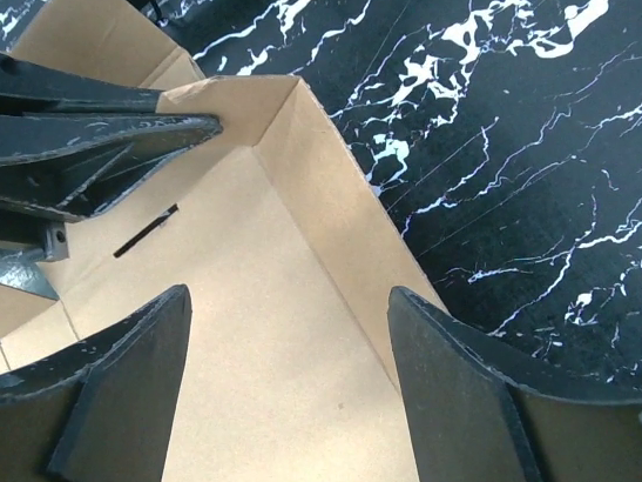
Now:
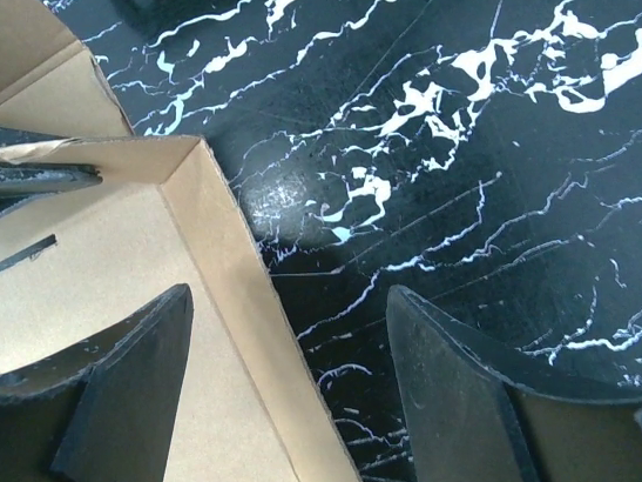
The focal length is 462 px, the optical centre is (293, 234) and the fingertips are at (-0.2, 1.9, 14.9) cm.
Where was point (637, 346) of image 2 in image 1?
[637, 236]
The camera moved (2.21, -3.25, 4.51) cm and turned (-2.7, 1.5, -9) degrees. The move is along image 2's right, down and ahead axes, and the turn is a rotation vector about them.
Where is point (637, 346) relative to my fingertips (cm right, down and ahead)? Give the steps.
Match in image 1: (637, 236)
Lens distortion: small
Without the rotation = (637, 236) rotated by (2.7, -1.5, 9) degrees = (615, 266)
Disparity in y = 266 - 346 = -80 px
Pixels from centre = 266 - 234 = 32 px
Depth = (focal length · move down - pixels from centre · move ahead) / disparity = (462 · (-3.25) - 32 · 4.51) / (-80) = (-1501.5 - 144.32) / (-80) = -1645.82 / (-80) = 20.6 cm
Right of the camera ≈ 15.6 cm
Down from the camera ≈ 5.0 cm
From the fingertips = (right, down, depth) - fingertips = (15.6, 5.0, 20.6) - (-0.2, 1.9, 14.9) = (15.8, 3.1, 5.7) cm
Would the fingertips close on that exact spot? no
